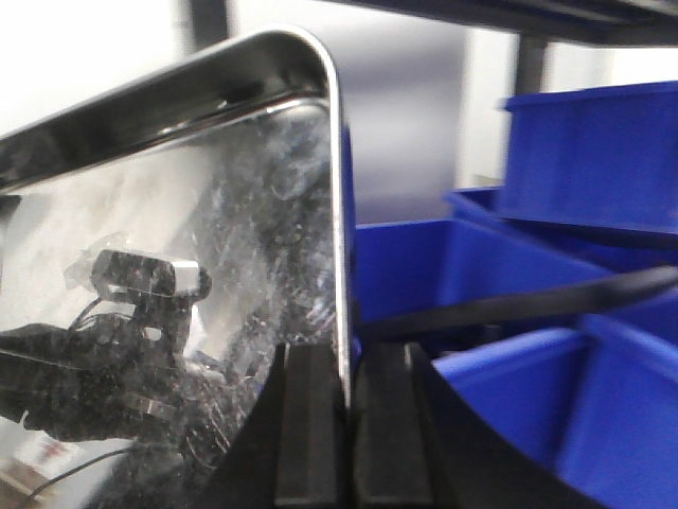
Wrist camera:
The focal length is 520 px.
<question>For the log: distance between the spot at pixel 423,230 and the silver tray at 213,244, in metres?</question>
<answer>That's roughly 0.733 m.</answer>
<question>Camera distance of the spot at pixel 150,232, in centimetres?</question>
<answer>22.2 cm.</answer>
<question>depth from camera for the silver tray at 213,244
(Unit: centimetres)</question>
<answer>The silver tray at 213,244 sits about 19.9 cm away.</answer>
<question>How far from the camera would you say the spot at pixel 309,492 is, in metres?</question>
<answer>The spot at pixel 309,492 sits about 0.071 m away.</answer>
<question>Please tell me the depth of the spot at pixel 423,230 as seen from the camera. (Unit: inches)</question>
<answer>It's roughly 35.7 in from the lens.</answer>
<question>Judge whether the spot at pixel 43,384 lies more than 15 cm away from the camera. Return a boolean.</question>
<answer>true</answer>
